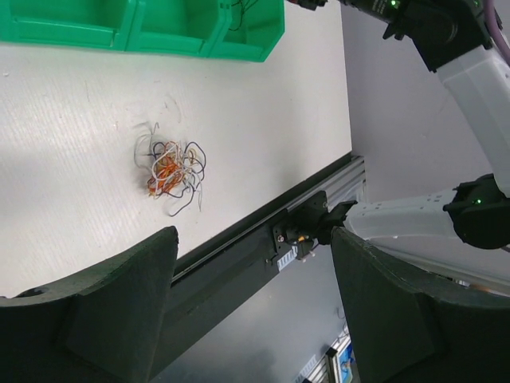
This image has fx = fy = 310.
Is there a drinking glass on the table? No, there is no drinking glass on the table.
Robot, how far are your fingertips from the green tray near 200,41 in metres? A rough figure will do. 0.36 m in a straight line.
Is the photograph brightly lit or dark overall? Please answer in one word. Bright
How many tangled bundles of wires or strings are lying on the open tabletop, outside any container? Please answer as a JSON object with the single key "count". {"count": 1}
